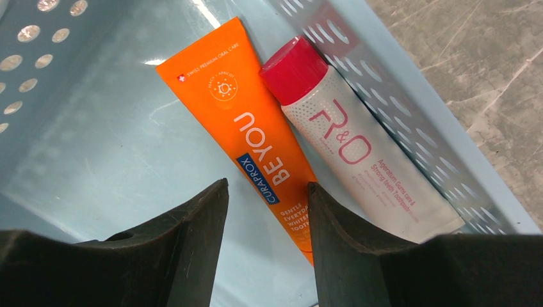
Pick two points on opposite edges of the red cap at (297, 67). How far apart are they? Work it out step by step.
True span: about 2.7 cm
Opposite edges: (270, 90), (316, 52)
Apparent span = sqrt((316 - 270)^2 + (90 - 52)^2) = 60 px
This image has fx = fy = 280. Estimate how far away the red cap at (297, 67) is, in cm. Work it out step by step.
Distance = focal length * true span / apparent span = 280 * 2.7 / 60 = 12.6 cm
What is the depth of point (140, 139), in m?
0.159
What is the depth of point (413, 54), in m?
0.146
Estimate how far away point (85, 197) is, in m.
0.173
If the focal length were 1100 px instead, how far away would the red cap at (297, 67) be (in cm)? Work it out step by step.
Distance = focal length * true span / apparent span = 1100 * 2.7 / 60 = 49.5 cm
